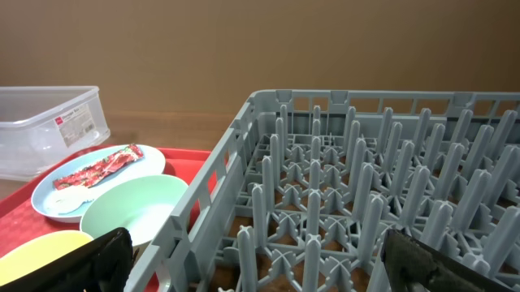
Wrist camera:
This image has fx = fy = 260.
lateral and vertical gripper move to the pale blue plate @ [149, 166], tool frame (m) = left 0.183 / down 0.144
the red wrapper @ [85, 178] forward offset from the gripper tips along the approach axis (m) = 0.277
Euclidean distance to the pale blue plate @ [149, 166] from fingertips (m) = 0.389
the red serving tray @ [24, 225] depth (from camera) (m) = 0.342
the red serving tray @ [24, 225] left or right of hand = left
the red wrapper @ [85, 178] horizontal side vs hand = left
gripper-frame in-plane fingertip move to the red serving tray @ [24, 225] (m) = left 0.307 / down 0.168
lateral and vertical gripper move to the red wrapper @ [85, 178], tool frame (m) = left 0.271 / down 0.146
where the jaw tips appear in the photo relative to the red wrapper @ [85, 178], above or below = below
